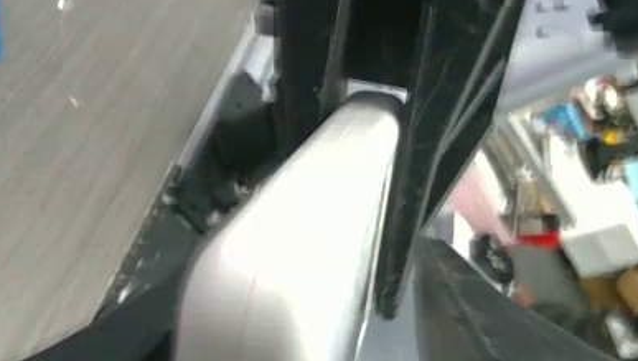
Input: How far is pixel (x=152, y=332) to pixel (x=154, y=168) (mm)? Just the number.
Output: 500
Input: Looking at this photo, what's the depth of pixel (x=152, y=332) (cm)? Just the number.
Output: 9.1
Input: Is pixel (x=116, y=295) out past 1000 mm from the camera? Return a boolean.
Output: false
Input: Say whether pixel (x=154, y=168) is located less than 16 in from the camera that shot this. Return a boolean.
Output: false
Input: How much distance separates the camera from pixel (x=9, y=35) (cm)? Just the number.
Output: 50.2
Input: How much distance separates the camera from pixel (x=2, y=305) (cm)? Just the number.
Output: 43.2
